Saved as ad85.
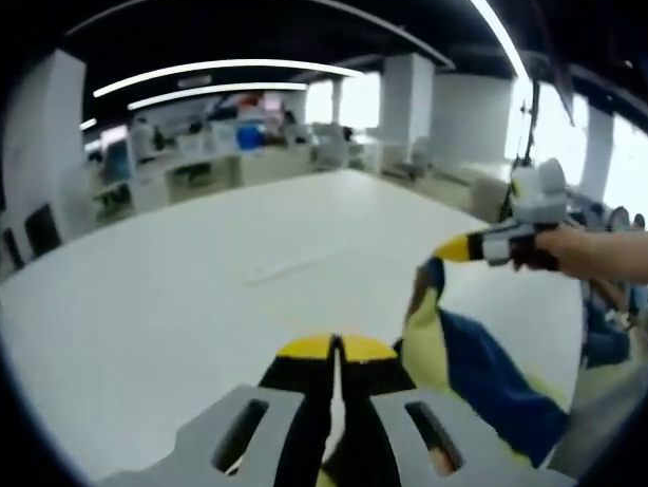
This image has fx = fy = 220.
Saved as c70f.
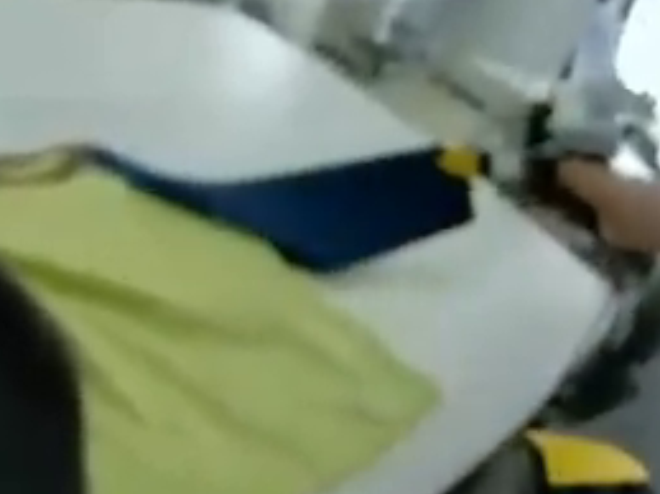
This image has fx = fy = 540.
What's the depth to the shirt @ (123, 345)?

Approximately 0.36 meters

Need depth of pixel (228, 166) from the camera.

Approximately 0.64 meters

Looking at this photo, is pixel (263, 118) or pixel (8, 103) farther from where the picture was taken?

Pixel (263, 118)

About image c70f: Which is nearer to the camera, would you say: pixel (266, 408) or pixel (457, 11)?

Pixel (266, 408)

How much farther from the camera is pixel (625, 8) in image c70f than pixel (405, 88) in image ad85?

0.74 meters

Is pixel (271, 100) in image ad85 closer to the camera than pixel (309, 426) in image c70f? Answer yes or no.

No

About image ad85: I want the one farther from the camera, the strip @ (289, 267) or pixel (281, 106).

Pixel (281, 106)

